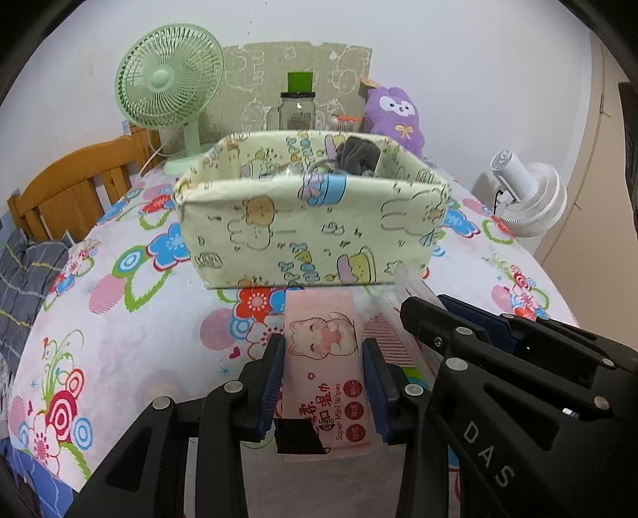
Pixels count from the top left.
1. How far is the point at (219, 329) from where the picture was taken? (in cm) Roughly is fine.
18
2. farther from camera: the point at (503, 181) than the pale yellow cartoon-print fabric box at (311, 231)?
yes
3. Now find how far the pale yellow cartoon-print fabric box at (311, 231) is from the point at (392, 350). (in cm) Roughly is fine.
10
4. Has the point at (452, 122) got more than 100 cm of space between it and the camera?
no
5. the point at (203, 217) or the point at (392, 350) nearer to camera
point at (203, 217)
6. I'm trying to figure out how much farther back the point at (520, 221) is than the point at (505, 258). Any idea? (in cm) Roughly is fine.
28
